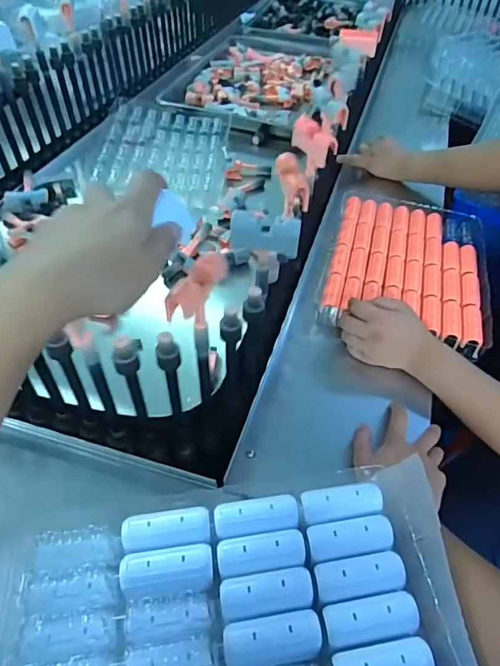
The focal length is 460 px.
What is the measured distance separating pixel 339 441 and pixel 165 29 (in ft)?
4.672

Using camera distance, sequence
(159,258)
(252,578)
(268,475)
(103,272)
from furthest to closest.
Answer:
(268,475) → (252,578) → (159,258) → (103,272)

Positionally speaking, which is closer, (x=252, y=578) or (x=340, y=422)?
(x=252, y=578)

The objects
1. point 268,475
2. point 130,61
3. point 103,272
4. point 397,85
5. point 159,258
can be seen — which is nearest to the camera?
point 103,272

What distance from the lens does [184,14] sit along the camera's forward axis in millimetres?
1523

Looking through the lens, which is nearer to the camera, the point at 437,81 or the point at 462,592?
the point at 462,592

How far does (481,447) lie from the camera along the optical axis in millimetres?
649

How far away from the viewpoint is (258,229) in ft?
1.613

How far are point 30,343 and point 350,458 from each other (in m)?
0.420

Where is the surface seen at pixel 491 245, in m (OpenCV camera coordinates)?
(0.584, -0.212, 1.081)

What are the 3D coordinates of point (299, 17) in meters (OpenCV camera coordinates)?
(0.208, -1.290, 1.883)

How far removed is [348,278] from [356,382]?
20.0 centimetres

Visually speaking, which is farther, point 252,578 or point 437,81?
point 437,81

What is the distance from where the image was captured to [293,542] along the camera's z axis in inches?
15.87

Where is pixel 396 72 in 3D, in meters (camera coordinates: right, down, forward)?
(0.621, -1.097, 1.913)

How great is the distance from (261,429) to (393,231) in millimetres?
492

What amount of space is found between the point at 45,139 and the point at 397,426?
3.116 ft

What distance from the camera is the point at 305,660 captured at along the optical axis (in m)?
0.358

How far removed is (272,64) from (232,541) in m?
1.494

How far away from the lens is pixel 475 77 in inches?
50.84

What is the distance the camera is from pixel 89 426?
1.969 feet

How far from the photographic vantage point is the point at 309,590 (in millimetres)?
381

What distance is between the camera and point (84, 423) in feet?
1.981
